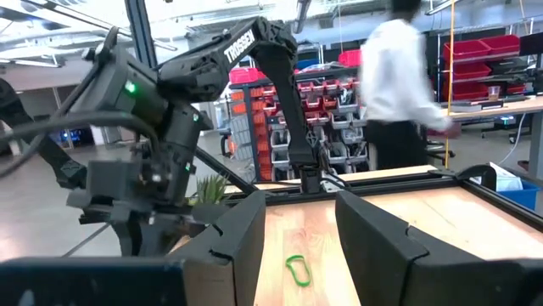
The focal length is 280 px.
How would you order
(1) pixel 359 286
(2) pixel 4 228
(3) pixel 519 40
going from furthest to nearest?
(3) pixel 519 40, (2) pixel 4 228, (1) pixel 359 286

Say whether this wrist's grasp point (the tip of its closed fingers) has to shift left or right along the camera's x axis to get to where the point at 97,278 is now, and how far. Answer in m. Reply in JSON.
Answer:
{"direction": "left", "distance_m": 0.033}

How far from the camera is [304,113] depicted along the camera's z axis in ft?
2.08

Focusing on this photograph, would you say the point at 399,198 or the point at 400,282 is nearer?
the point at 400,282

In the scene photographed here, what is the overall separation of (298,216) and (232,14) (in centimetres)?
452.7

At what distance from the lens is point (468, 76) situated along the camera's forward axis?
3.55 metres

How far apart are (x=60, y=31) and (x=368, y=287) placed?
5.45 meters

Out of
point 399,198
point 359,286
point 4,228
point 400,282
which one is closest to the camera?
point 400,282

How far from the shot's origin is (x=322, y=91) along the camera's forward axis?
211.3 cm

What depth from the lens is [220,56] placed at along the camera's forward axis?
349 mm

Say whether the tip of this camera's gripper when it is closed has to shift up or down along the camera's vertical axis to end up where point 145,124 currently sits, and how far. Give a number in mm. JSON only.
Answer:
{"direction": "up", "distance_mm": 49}

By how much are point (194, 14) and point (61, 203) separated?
3276 millimetres

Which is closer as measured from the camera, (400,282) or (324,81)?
(400,282)

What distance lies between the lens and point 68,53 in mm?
4490

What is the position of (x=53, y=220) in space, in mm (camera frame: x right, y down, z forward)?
(-2325, 701, 2889)

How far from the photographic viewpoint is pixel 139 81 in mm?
267

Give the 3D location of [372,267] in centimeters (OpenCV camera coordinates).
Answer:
(2.8, 3.1, 7.6)

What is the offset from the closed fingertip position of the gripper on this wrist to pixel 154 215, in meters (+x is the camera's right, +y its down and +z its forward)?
(-0.128, 0.042, 0.163)

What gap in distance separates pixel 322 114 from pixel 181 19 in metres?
3.39

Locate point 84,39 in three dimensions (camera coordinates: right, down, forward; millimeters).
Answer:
(-3074, -1871, 4439)

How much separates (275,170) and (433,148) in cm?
209.5

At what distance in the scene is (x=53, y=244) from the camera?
237.1 cm

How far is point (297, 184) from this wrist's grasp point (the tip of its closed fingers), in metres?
0.67

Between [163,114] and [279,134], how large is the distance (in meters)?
1.97

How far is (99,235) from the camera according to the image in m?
2.45

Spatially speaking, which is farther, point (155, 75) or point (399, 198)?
point (399, 198)

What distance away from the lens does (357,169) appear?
7.366 ft
